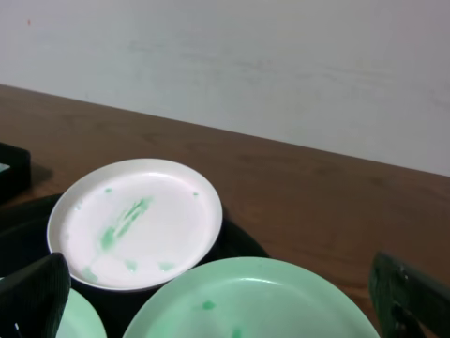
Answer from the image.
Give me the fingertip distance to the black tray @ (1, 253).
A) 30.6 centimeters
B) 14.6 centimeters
A) 30.6 centimeters
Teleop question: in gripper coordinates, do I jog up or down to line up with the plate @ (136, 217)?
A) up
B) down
B) down
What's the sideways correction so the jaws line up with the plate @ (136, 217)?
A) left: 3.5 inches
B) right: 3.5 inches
A) left: 3.5 inches
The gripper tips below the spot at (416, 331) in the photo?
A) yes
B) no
B) no
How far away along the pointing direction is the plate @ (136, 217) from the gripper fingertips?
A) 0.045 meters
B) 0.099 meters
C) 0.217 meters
C) 0.217 meters
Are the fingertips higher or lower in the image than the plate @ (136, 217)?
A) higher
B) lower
B) lower
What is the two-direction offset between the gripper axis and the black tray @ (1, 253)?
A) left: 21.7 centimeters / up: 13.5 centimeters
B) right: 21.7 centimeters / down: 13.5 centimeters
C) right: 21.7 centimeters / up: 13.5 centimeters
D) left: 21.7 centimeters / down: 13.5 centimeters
D) left: 21.7 centimeters / down: 13.5 centimeters
